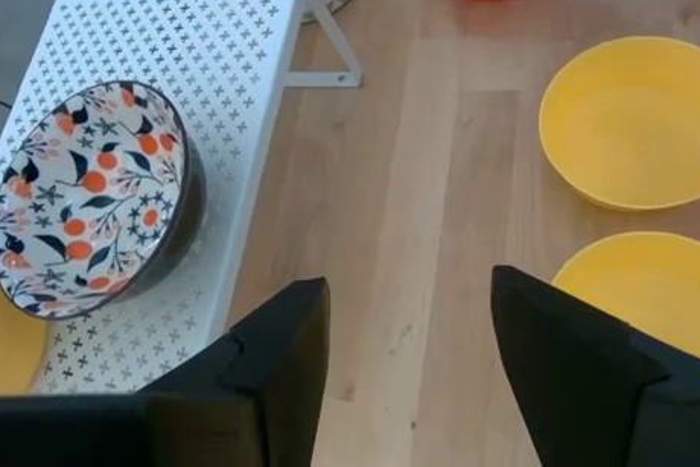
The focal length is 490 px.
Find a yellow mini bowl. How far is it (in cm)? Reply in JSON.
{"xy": [645, 111], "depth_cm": 35.4}
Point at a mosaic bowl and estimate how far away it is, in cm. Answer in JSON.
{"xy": [98, 210], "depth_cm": 27.6}
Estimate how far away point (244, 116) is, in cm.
29.7
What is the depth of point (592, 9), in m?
0.399
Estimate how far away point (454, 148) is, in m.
0.400
